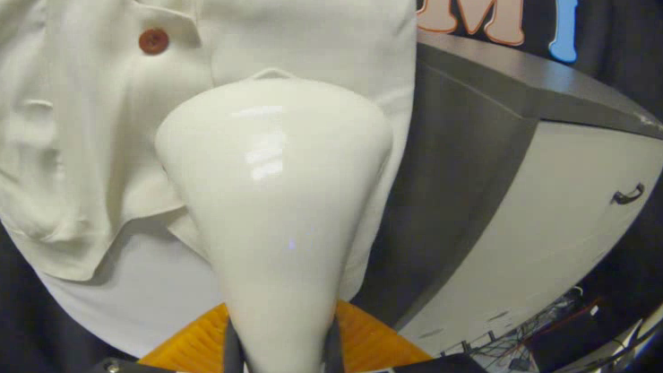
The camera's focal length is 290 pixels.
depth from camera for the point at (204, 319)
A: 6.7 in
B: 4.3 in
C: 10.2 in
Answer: B
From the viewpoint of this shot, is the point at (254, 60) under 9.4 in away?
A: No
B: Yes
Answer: B
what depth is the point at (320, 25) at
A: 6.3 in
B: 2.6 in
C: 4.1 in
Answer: C
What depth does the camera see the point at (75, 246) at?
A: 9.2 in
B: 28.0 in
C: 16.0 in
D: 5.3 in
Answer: D
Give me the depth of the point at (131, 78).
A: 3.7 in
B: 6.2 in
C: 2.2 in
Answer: A
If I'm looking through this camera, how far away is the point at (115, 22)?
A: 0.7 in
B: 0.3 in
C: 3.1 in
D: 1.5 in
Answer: C
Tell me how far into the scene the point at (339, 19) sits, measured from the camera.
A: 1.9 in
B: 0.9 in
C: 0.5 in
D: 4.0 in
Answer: D
